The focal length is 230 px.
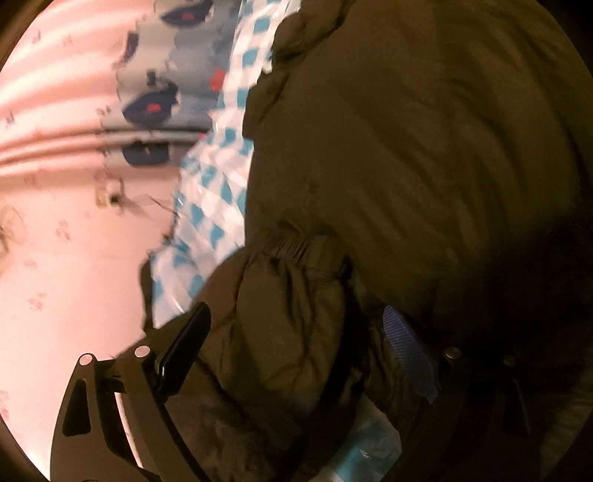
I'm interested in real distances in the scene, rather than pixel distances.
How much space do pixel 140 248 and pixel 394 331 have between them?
1.155m

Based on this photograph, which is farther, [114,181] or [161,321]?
[114,181]

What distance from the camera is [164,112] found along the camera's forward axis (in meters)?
0.652

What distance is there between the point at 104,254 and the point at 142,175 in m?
0.444

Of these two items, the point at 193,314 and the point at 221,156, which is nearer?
the point at 193,314

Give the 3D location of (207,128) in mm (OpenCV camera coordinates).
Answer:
(-329, -440, 740)

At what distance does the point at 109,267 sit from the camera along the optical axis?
2.566ft

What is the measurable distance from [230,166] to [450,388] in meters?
0.496

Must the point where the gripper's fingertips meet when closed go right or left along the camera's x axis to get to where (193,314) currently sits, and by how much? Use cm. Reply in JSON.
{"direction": "left", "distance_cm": 4.7}

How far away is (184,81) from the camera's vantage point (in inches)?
24.59

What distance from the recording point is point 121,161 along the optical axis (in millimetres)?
679

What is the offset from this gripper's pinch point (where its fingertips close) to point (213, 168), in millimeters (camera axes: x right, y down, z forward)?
(-195, -217, 374)

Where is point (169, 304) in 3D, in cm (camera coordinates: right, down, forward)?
(-26.1, 12.3, 41.4)

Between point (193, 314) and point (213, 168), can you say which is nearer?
point (193, 314)

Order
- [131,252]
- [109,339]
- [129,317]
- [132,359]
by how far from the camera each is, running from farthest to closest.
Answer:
[131,252]
[129,317]
[109,339]
[132,359]

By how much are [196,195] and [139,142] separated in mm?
465

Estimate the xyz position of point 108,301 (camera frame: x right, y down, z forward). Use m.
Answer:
(-0.690, 0.210, 0.619)

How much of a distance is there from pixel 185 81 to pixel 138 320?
87.9 cm

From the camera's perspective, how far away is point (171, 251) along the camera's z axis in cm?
50.3

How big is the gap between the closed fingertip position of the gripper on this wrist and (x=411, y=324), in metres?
0.067

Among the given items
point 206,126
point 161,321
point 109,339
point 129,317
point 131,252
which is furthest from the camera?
point 131,252

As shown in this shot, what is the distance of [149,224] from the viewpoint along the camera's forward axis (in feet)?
2.996

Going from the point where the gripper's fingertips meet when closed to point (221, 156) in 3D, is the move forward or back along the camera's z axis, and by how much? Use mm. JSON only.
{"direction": "forward", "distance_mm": 365}

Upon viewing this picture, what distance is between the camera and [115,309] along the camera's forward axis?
606mm

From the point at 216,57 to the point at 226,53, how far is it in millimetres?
44

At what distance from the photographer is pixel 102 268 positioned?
0.755 metres

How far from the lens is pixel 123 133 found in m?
0.607
